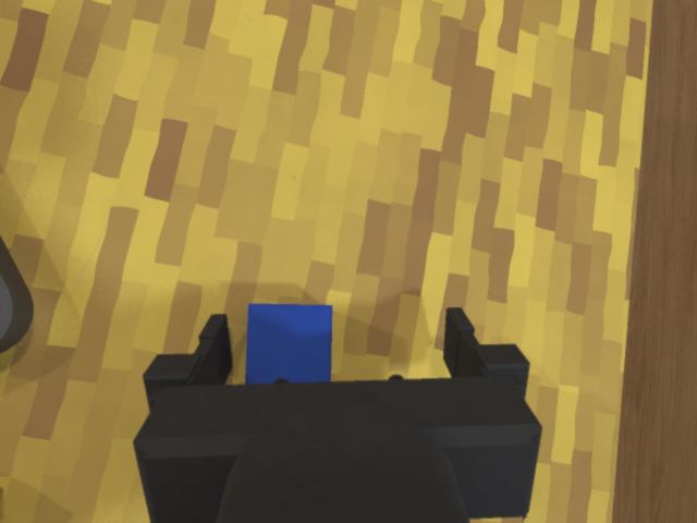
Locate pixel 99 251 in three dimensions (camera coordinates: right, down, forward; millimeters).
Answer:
(-102, -4, 180)

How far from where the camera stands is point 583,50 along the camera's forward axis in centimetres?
23.5

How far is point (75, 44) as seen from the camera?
0.187 meters

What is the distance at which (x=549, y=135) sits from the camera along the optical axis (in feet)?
0.738

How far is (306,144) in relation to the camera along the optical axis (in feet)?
0.659

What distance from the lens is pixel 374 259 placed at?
201 millimetres

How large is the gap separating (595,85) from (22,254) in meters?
0.282

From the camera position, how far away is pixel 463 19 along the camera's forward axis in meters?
0.223

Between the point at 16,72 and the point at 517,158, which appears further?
the point at 517,158

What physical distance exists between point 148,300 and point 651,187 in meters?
1.488

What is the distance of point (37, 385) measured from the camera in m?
0.170

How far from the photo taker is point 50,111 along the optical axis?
0.182 meters

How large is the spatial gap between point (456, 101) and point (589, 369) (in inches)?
5.76

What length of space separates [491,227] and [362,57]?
4.04 inches

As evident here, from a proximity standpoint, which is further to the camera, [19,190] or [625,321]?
[625,321]

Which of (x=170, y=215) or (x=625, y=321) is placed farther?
(x=625, y=321)

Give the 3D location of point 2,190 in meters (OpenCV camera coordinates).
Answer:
(-0.138, -0.028, 0.176)

